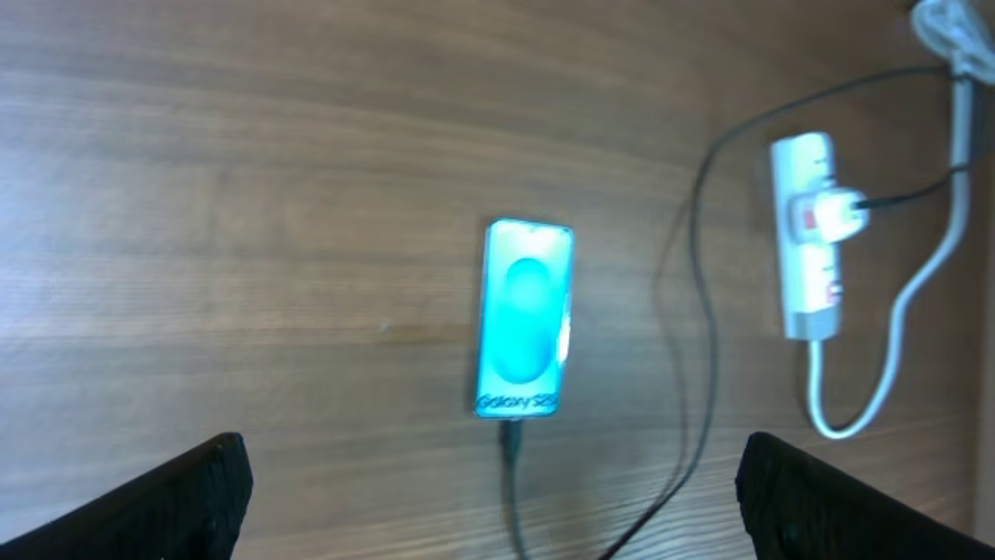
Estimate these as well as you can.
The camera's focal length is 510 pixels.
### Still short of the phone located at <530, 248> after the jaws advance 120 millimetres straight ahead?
yep

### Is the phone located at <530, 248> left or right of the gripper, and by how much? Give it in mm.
right by 24 millimetres

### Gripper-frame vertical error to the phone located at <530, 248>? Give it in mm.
down by 72 millimetres

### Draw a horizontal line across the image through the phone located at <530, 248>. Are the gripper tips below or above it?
below

